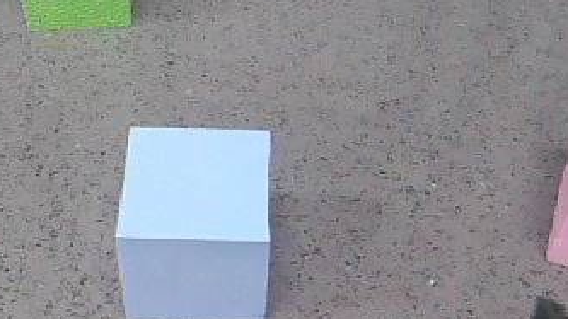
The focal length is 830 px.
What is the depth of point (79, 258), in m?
0.385
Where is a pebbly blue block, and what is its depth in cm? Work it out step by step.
Pixel: (193, 243)
Endpoints: (118, 224), (268, 228)
Size in pixels = sqrt((268 - 118)^2 + (228 - 224)^2) = 150 px
Real size ≈ 5.8 cm
Distance from the camera = focal length * real size / size in pixels = 830 * 5.8 / 150 = 32.1 cm
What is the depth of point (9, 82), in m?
0.466
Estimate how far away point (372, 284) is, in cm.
37.9
